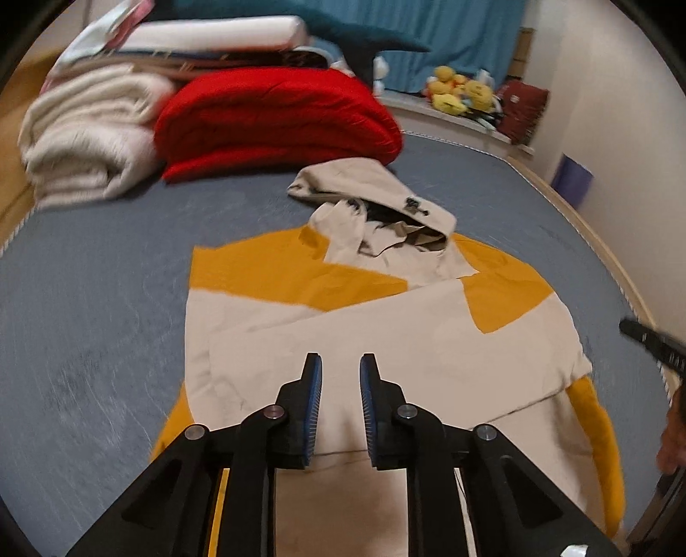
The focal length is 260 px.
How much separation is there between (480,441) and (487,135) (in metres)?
1.342

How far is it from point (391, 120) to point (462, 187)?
29.6 centimetres

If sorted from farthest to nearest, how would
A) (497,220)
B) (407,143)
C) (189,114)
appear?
(407,143) → (497,220) → (189,114)

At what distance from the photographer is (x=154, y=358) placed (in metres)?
0.241

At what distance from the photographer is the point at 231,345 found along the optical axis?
0.246 m

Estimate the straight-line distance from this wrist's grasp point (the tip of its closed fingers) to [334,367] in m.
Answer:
0.127

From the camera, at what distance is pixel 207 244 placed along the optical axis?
0.375 m

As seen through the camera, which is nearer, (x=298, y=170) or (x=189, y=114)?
(x=189, y=114)

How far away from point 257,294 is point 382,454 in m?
0.264

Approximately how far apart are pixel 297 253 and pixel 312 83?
36.8cm

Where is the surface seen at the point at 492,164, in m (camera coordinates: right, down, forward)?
(0.660, -0.552, 0.921)

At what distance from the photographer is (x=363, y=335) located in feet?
0.925

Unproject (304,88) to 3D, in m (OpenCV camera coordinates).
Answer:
(-0.072, -0.392, 0.397)

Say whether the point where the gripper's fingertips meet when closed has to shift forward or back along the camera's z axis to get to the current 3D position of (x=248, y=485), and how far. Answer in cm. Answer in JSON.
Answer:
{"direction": "back", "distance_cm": 8.3}

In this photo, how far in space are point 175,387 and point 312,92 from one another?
0.533 metres

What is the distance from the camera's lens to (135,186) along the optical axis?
1.569 ft

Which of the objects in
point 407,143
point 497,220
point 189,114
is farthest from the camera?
point 407,143

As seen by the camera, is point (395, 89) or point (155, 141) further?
point (395, 89)

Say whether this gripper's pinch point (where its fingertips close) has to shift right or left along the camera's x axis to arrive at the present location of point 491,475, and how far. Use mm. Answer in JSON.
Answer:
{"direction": "right", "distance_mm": 39}

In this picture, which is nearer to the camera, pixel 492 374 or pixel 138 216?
pixel 492 374

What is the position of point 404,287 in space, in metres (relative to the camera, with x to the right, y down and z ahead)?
(0.080, -0.003, 0.331)

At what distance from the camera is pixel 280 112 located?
0.424m

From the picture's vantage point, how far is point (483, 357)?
29.2 centimetres

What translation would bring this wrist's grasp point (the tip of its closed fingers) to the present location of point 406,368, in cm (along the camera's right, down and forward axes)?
(7.0, 4.9, 13.9)

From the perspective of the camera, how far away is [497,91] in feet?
3.155

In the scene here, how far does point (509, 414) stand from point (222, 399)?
12.35 inches

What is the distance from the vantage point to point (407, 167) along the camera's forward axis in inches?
26.80
